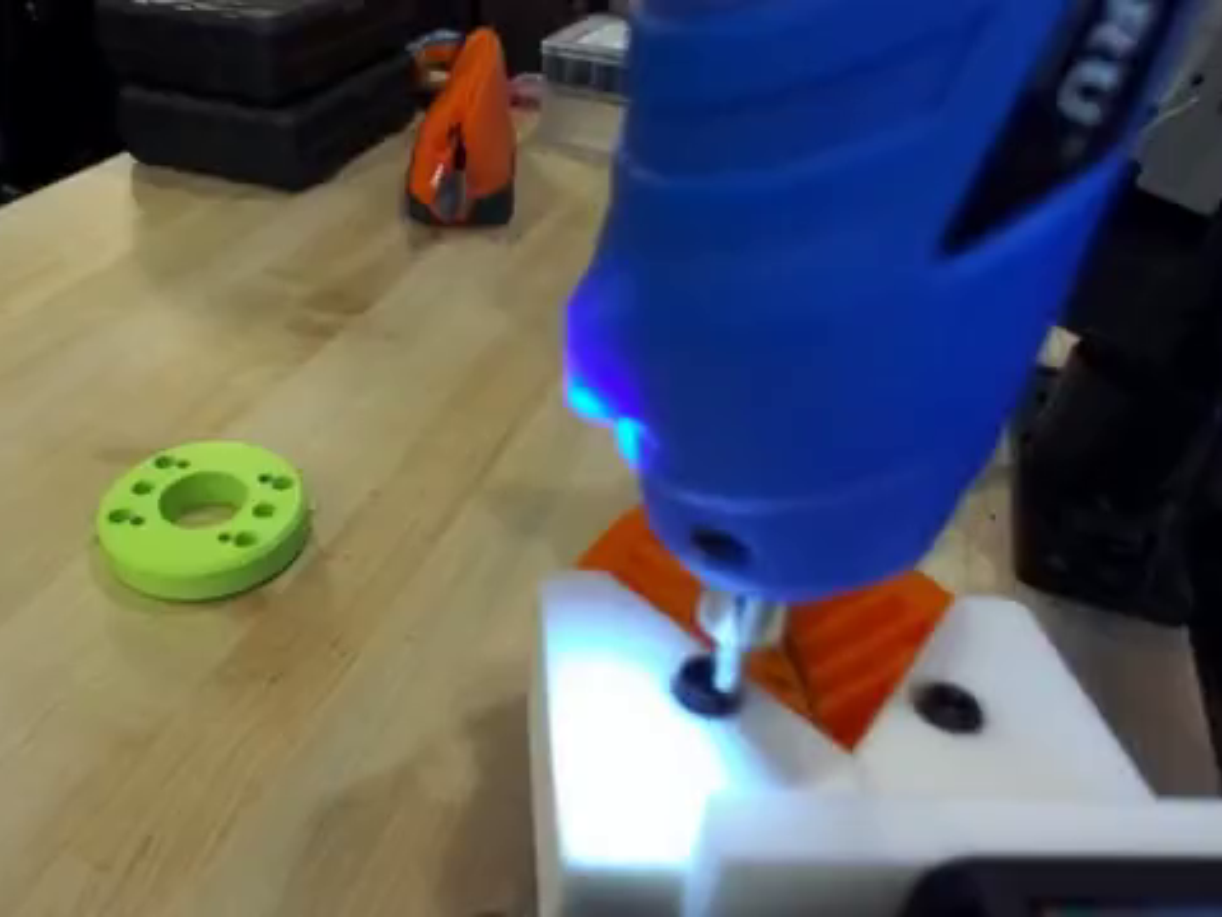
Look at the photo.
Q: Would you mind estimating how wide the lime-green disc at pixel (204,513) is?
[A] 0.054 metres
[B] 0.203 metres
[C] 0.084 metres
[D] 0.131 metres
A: C
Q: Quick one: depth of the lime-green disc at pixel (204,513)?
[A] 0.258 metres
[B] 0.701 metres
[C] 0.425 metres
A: C
